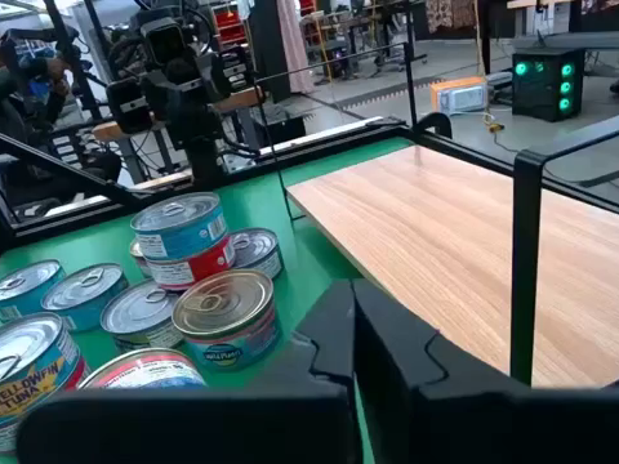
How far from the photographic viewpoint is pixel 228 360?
1.063ft

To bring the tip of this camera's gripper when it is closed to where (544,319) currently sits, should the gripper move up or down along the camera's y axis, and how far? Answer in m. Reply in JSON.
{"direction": "down", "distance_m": 0.034}

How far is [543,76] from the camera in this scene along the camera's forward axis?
2.978m

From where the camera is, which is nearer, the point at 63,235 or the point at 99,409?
the point at 99,409

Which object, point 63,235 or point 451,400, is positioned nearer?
point 451,400

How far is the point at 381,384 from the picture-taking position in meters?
0.075

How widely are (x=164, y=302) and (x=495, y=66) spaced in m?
4.147

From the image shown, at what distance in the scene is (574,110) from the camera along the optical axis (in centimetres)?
300.3

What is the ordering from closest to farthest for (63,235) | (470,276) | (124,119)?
1. (470,276)
2. (124,119)
3. (63,235)

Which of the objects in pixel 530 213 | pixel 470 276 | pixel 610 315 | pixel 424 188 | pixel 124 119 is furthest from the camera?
pixel 124 119

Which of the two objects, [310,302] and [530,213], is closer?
[530,213]

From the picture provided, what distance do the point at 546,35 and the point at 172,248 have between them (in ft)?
11.639

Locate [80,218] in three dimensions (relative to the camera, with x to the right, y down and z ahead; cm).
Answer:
(-40.3, -2.4, 72.7)

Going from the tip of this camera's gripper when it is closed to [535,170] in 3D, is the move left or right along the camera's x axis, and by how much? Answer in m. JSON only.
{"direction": "right", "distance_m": 0.070}

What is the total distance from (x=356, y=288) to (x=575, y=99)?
356.9 cm

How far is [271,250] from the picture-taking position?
1.408 ft

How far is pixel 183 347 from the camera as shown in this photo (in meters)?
0.372

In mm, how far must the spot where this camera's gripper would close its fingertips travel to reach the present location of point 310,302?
284

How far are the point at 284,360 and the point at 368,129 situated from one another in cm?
80.0

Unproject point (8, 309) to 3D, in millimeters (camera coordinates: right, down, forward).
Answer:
(-337, 87, 459)

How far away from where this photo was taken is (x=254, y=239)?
45.4 cm

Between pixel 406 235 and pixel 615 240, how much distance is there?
0.152m

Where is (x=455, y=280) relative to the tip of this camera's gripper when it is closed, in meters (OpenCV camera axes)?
(0.097, 0.017, 0.194)

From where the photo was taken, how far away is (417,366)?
6.4cm

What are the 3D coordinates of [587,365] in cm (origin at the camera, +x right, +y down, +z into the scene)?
(14.5, 7.0, 21.8)

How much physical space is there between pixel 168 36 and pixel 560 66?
3.135 metres

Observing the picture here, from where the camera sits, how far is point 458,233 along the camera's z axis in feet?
1.168
